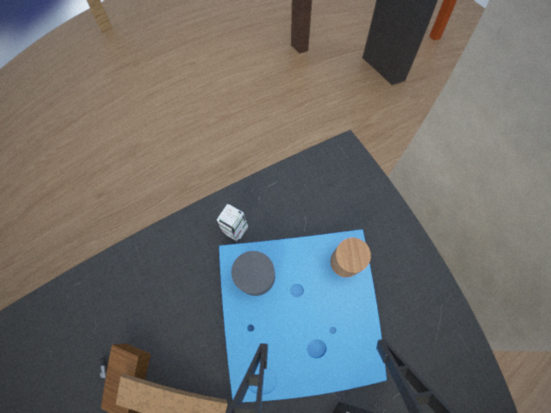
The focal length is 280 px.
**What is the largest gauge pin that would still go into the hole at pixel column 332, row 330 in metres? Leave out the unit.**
0.01

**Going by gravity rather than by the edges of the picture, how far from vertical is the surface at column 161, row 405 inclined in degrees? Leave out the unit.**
72

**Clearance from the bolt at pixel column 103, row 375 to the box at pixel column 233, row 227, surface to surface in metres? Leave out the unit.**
0.26

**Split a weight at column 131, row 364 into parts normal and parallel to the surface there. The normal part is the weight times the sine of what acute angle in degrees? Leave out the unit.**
89

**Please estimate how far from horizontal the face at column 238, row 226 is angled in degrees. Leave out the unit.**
89

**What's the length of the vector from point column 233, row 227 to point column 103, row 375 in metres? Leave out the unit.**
0.29

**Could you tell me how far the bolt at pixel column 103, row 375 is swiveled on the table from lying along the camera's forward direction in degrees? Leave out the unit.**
5

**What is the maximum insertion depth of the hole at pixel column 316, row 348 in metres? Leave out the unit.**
0.01

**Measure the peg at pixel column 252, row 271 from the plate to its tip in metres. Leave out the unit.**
0.04

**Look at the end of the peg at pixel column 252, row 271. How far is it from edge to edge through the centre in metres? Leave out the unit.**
0.05

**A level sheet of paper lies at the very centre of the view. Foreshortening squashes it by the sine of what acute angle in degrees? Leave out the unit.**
67

